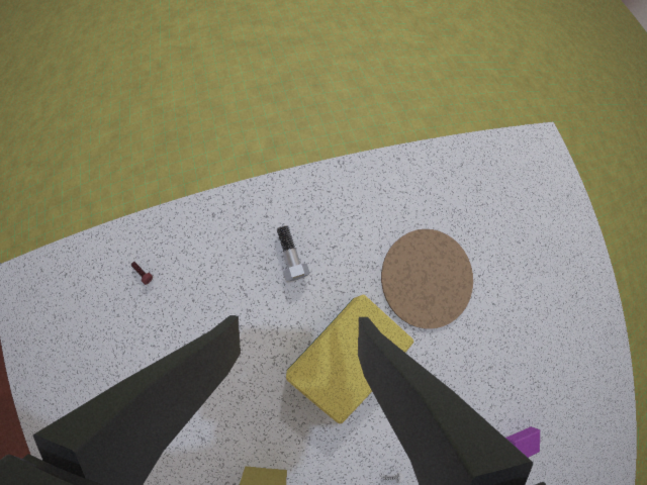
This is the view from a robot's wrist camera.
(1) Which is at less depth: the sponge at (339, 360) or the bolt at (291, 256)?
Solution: sponge
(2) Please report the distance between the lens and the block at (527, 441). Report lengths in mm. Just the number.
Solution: 250
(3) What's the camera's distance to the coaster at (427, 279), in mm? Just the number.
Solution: 295
